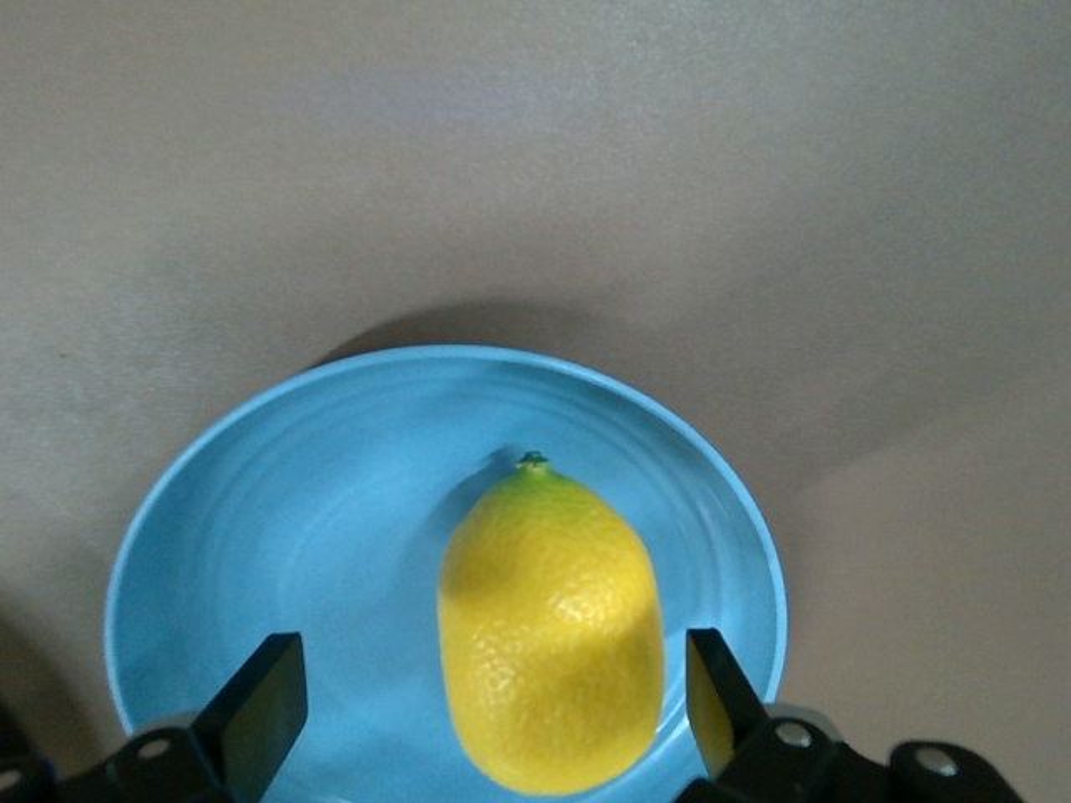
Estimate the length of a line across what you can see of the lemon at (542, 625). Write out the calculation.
True span ~ 5.8 cm
Opposite edges: (441, 636), (659, 614)
Apparent span = sqrt((659 - 441)**2 + (636 - 614)**2) = 219 px
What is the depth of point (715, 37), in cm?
17.4
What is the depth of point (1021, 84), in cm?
18.2
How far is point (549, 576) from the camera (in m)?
0.162
